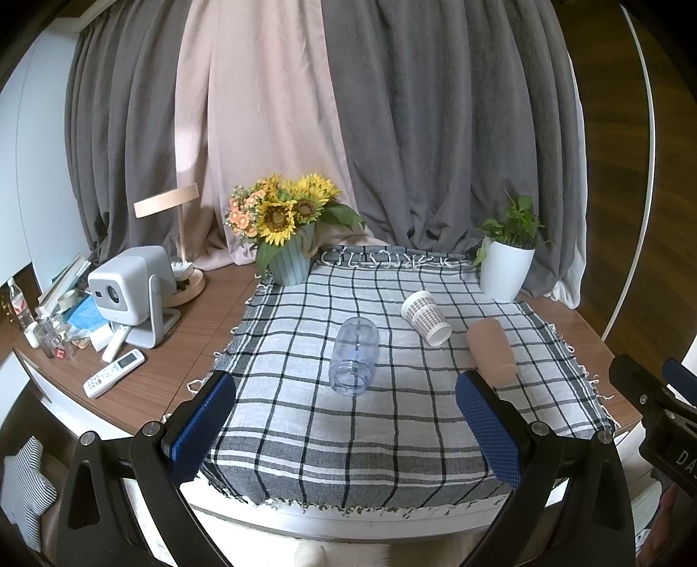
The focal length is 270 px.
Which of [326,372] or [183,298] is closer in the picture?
[326,372]

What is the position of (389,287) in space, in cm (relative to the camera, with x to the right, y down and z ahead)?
(11.2, -2.1, 67.3)

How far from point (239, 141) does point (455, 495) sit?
2.851ft

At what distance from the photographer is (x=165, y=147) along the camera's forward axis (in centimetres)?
60.6

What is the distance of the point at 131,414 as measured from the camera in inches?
12.37

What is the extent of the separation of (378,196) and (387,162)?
11.1 cm

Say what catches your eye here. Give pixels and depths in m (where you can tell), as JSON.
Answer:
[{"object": "checked cloth", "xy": [392, 419], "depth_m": 0.349}, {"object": "pink-tan cup", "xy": [491, 351], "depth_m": 0.388}, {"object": "white plant pot", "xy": [505, 268], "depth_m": 0.562}, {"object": "clear plastic cup", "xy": [354, 356]}, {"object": "projector", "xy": [129, 288], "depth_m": 0.376}, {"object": "sunflower pot", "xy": [290, 260], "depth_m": 0.638}]

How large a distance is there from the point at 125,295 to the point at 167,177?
521 mm

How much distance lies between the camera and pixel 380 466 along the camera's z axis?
285 mm

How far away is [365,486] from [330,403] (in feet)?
0.46

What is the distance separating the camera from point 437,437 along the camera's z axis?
31.6cm

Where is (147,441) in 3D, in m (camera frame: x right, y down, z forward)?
(-0.060, 0.044, 0.056)

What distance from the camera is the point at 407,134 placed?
57.5cm

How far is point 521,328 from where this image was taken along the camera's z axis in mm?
510

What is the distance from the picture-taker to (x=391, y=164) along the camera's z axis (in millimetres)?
619

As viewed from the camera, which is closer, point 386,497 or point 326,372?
point 386,497

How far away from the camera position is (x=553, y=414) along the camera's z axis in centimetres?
31.0

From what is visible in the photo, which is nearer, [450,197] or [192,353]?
[192,353]
